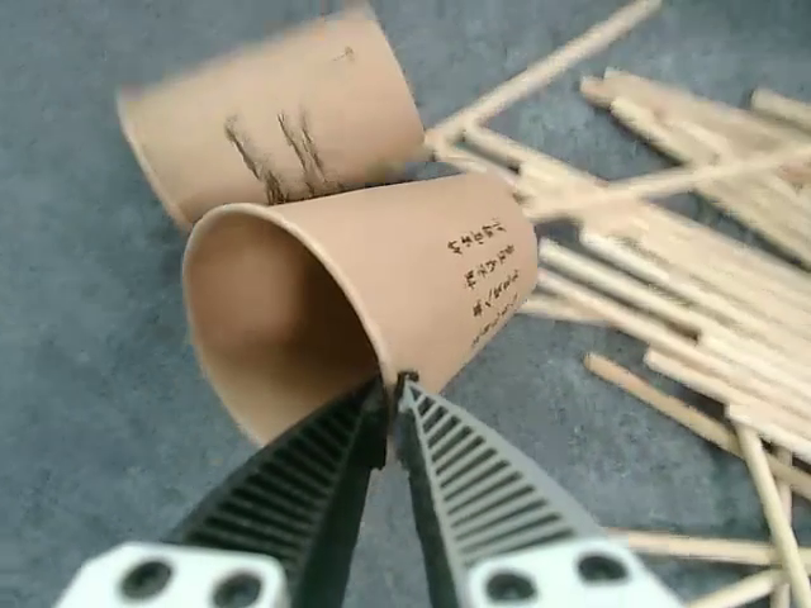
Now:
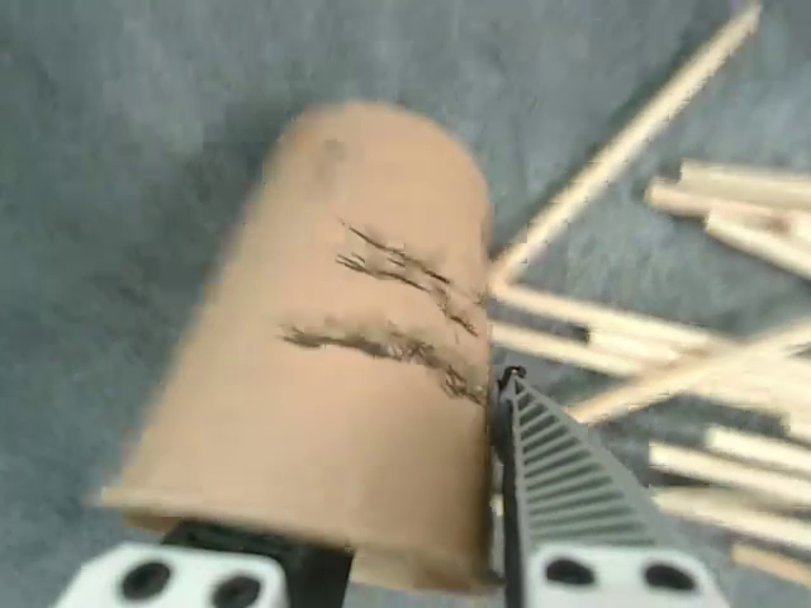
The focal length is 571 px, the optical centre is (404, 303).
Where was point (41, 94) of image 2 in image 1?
out of view
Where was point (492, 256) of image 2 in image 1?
[470, 105]
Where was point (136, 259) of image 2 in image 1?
hidden
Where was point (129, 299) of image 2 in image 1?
hidden
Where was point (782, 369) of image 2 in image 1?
[646, 211]
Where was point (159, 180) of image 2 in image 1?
[268, 24]
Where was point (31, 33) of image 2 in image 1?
out of view
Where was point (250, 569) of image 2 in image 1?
on the gripper
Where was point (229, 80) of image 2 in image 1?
out of view
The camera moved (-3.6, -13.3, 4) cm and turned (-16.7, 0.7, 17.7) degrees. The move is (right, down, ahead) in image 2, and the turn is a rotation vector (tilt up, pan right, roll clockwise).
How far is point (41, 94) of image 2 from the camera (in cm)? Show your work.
Match in image 1: out of view, so can't triangulate
Estimated depth ~ 18.0 cm
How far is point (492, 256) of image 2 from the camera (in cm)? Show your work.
Match in image 1: (470, 105)
Lens distortion: small
With the camera's turn undone = (470, 105) rotated by (16.7, -0.7, -17.7) degrees = (371, -119)
Parallax in y = -119 - 256 = -375 px
Pixels from centre = -119 - 303 = -422 px
Depth = (focal length * move down - pixels from centre * move ahead) / parallax = (571 * (-13.3) - (-422) * 4) / (-375) = (-7594.3 - (-1688)) / (-375) = -5906.3 / (-375) = 15.8 cm
